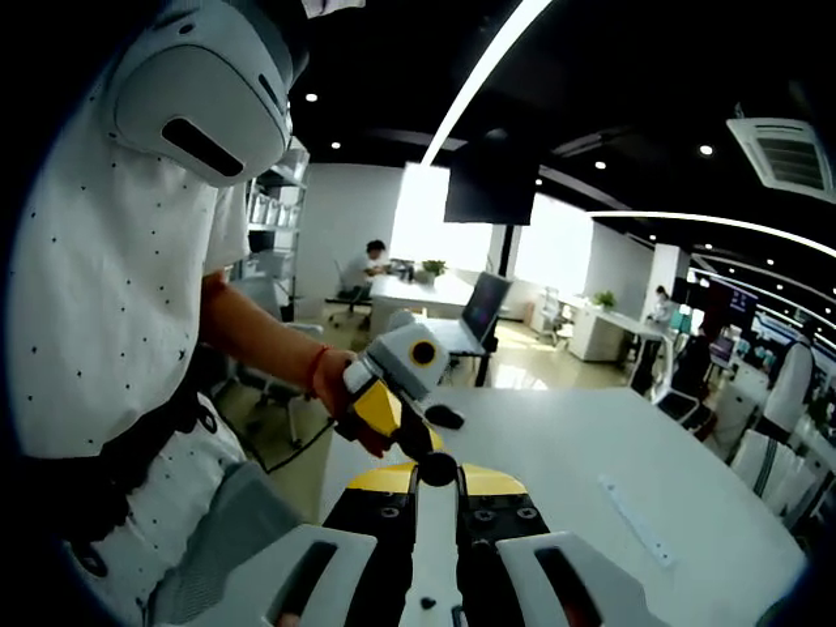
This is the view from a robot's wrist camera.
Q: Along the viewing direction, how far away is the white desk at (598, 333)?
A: 3572 millimeters
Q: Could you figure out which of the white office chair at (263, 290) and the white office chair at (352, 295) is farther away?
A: the white office chair at (352, 295)
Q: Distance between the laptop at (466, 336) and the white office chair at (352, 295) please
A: 2667 millimeters
